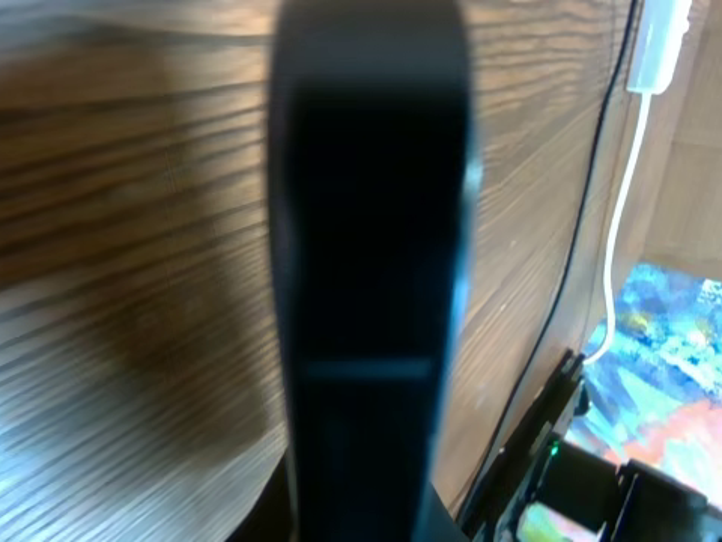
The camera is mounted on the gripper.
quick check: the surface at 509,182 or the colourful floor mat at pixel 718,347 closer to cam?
The surface at 509,182
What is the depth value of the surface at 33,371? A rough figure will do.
Around 10 cm
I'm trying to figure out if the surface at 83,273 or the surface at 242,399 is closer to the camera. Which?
The surface at 83,273
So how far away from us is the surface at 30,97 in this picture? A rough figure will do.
Around 9 cm
